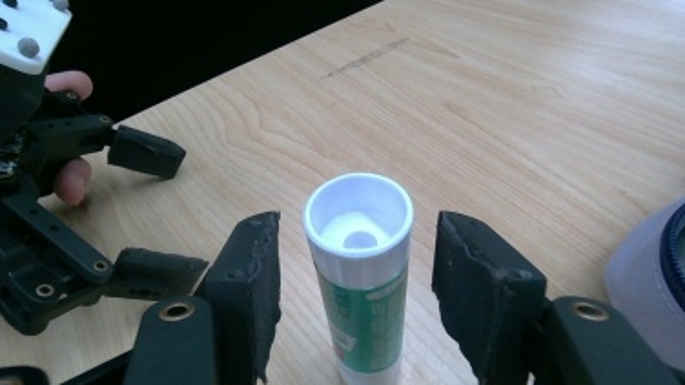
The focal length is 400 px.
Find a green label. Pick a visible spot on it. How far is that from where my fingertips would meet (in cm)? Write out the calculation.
Where the fingertips would meet: pixel (356, 241), depth ≈ 11.2 cm
Green label: pixel (365, 312), depth ≈ 10.2 cm
Forward = object depth - fingertip depth = 10.2 - 11.2 = -1.0 cm
Right of the fingertips ≈ 0.1 cm
Down from the fingertips ≈ 1.8 cm
Total distance = √(forward² + right² + down²) = √((-1.0)² + 0.1² + 1.8²) = 2.1 cm
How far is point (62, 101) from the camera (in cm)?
21.4
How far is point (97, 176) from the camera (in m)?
0.264
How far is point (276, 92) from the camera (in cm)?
30.5
